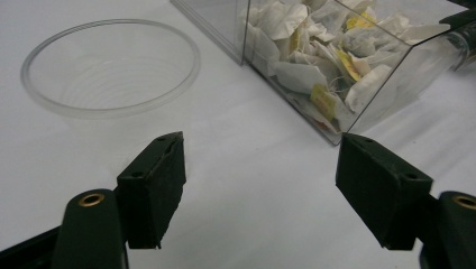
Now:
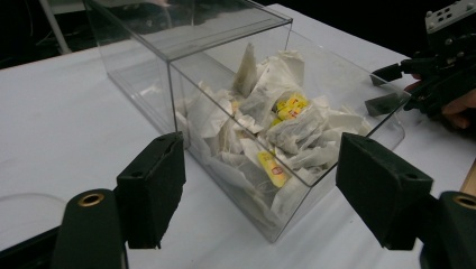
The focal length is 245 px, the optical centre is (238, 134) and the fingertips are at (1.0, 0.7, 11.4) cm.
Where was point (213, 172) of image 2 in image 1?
[277, 82]
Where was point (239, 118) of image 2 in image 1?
[311, 25]
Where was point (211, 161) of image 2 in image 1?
[278, 67]
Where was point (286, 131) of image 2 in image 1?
[363, 35]
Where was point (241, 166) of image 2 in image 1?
[315, 64]
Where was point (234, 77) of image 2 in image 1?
out of view
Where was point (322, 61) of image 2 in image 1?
out of view
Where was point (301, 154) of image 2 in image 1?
[379, 54]
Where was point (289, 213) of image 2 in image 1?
[364, 103]
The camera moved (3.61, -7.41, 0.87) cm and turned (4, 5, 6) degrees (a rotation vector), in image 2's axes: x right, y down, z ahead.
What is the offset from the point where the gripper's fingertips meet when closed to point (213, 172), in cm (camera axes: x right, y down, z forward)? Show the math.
In image 1: (277, 82)
Lens distortion: small
Corrected for the turn = (277, 82) rotated by (-4, -5, -6) degrees = (250, 97)
Parallax in y = 97 − 172 = -75 px
Pixels from centre = 97 − 134 = -37 px
Depth = (focal length × move down − pixels from centre × move ahead) ÷ parallax = (245 × (-7.41) − (-37) × 0.87) ÷ (-75) = (-1815.45 − (-32.19)) ÷ (-75) = -1783.26 ÷ (-75) = 23.8 cm
Right of the camera = (x − centre x) × depth ÷ focal length = (213 − 238) × 23.8 ÷ 245 = -2.4 cm
Down from the camera = (y − centre y) × depth ÷ focal length = (172 − 134) × 23.8 ÷ 245 = 3.7 cm
From the fingertips = (right, down, depth) − fingertips = (-2.4, 3.7, 23.8) − (1.0, 0.7, 11.4) = (-3.4, 3.0, 12.4) cm
Is that point where the fingertips would close? no
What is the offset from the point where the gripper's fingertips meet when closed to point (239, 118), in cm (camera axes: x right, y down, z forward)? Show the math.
In image 1: (311, 25)
Lens distortion: small
Corrected for the turn = (311, 25) rotated by (-4, -5, -6) degrees = (276, 41)
Parallax in y = 41 − 118 = -77 px
Pixels from centre = 41 − 134 = -93 px
Depth = (focal length × move down − pixels from centre × move ahead) ÷ parallax = (245 × (-7.41) − (-93) × 0.87) ÷ (-77) = (-1815.45 − (-80.91)) ÷ (-77) = -1734.54 ÷ (-77) = 22.5 cm
Right of the camera = (x − centre x) × depth ÷ focal length = (239 − 238) × 22.5 ÷ 245 = 0.1 cm
Down from the camera = (y − centre y) × depth ÷ focal length = (118 − 134) × 22.5 ÷ 245 = -1.5 cm
From the fingertips = (right, down, depth) − fingertips = (0.1, -1.5, 22.5) − (1.0, 0.7, 11.4) = (-0.9, -2.2, 11.1) cm
Is that point where the fingertips would close? no
